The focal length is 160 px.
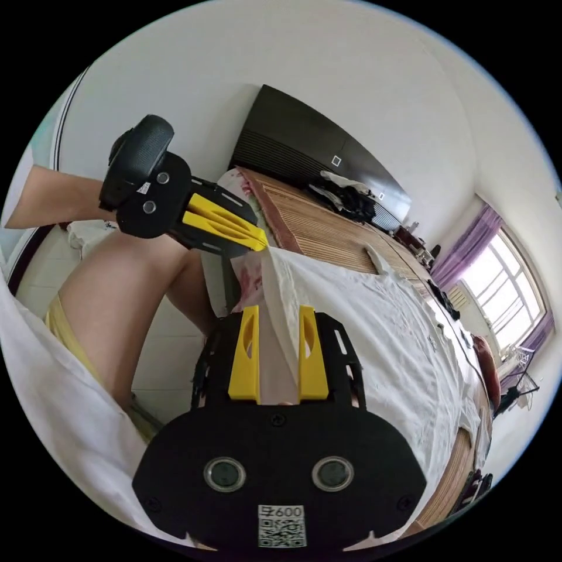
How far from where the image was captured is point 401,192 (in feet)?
5.32

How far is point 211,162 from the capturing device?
840 mm

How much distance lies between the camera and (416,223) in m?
2.21

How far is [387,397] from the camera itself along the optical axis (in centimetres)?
24.7

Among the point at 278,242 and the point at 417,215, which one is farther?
the point at 417,215

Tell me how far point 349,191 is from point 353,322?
39.03 inches

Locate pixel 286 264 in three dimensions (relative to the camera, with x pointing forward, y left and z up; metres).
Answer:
(0.334, -0.012, 0.051)

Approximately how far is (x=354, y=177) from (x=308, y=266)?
1.48 metres

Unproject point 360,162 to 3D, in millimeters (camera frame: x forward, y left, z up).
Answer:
(1161, -739, 1172)

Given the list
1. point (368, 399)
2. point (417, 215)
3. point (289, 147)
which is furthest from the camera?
point (417, 215)

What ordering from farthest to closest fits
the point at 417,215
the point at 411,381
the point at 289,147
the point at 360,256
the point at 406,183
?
the point at 417,215 → the point at 406,183 → the point at 289,147 → the point at 360,256 → the point at 411,381

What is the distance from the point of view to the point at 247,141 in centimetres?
79.4

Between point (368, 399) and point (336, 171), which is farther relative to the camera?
point (336, 171)

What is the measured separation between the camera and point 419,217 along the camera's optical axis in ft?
7.11

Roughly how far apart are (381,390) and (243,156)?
4.288 feet

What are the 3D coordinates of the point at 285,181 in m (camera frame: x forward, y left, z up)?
(1.109, -0.041, 0.818)

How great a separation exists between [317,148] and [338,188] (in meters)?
0.41

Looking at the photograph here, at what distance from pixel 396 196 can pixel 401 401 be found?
2.35 metres

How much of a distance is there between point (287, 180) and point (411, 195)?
2028mm

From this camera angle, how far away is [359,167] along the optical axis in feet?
3.95

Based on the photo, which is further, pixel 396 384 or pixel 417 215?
pixel 417 215

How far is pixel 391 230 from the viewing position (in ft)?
6.93

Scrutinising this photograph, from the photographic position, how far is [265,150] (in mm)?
881
